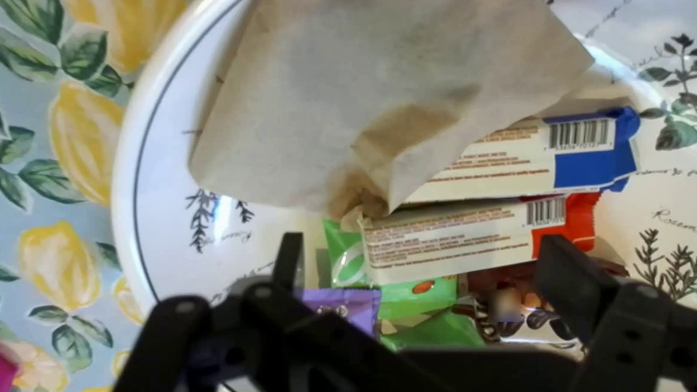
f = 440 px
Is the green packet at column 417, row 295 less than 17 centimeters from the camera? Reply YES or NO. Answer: NO
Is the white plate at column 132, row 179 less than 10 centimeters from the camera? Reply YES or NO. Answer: NO
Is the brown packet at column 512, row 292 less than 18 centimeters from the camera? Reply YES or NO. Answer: NO
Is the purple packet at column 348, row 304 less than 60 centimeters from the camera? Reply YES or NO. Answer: YES
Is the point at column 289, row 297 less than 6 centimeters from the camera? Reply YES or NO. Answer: NO
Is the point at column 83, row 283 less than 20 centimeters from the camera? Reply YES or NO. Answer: NO
